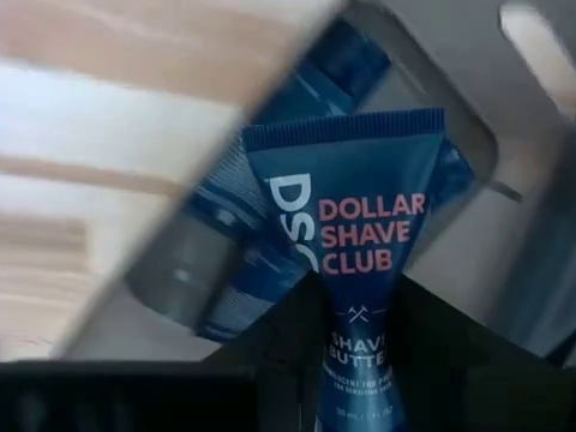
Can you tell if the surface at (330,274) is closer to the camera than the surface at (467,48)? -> Yes.
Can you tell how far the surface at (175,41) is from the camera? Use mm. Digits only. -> 156
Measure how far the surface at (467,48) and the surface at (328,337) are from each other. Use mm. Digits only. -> 155
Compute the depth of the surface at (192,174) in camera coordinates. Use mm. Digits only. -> 177
